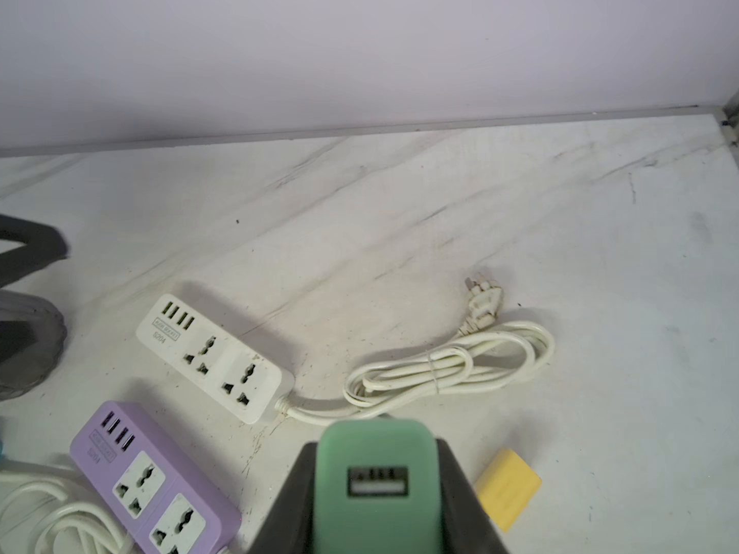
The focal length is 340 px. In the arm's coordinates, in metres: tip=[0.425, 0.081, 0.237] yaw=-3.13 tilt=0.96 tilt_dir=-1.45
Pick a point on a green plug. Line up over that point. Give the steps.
Green plug: pixel (378, 500)
Spot straight below the gripper: (375, 463)
Error right in the picture ≈ 0.004 m
Error up in the picture ≈ -0.006 m
Picture right, in the arm's axes = (cos(yaw), sin(yaw)) = (cos(-3.13), sin(-3.13)) = (-1.000, -0.012)
Picture up, in the arm's axes = (-sin(yaw), cos(yaw)) = (0.012, -1.000)
Move = error right × picture right + error up × picture up = 0.004 × (-1.000, -0.012) + (-0.006) × (0.012, -1.000) = (-0.004, 0.006) m
Goal = tip + move = (0.425, 0.081) + (-0.004, 0.006) = (0.421, 0.087) m
Distance to move = √((-0.004)² + 0.006²) = 0.007 m
Lined up before moving (within 0.02 m)? 0.007 < 0.02, so yes
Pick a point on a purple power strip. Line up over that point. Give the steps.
Purple power strip: pixel (153, 496)
Spot straight below the gripper: (375, 463)
Error right in the picture ≈ -0.204 m
Error up in the picture ≈ -0.023 m
Picture right, in the arm's axes = (cos(yaw), sin(yaw)) = (cos(-3.13), sin(-3.13)) = (-1.000, -0.012)
Picture up, in the arm's axes = (-sin(yaw), cos(yaw)) = (0.012, -1.000)
Move = error right × picture right + error up × picture up = -0.204 × (-1.000, -0.012) + (-0.023) × (0.012, -1.000) = (0.204, 0.025) m
Goal = tip + move = (0.425, 0.081) + (0.204, 0.025) = (0.629, 0.106) m
Distance to move = √(0.204² + 0.025²) = 0.206 m
Lined up before moving (within 0.02 m)? 0.206 ≥ 0.02, so no
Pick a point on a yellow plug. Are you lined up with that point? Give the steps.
Yellow plug: pixel (506, 488)
Spot straight below the gripper: (375, 463)
Error right in the picture ≈ 0.066 m
Error up in the picture ≈ -0.012 m
Picture right, in the arm's axes = (cos(yaw), sin(yaw)) = (cos(-3.13), sin(-3.13)) = (-1.000, -0.012)
Picture up, in the arm's axes = (-sin(yaw), cos(yaw)) = (0.012, -1.000)
Move = error right × picture right + error up × picture up = 0.066 × (-1.000, -0.012) + (-0.012) × (0.012, -1.000) = (-0.066, 0.011) m
Goal = tip + move = (0.425, 0.081) + (-0.066, 0.011) = (0.359, 0.092) m
Distance to move = √((-0.066)² + 0.011²) = 0.067 m
Lined up (within 0.02 m)? 0.067 ≥ 0.02, so no
